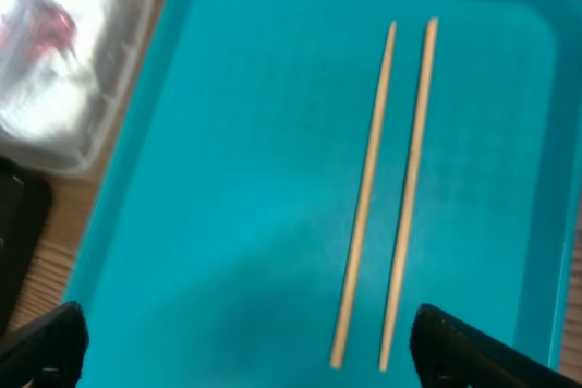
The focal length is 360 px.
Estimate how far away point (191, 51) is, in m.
0.287
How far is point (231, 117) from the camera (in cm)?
27.0
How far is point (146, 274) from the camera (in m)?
0.257
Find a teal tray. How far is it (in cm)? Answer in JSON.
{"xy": [229, 216], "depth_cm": 25.5}
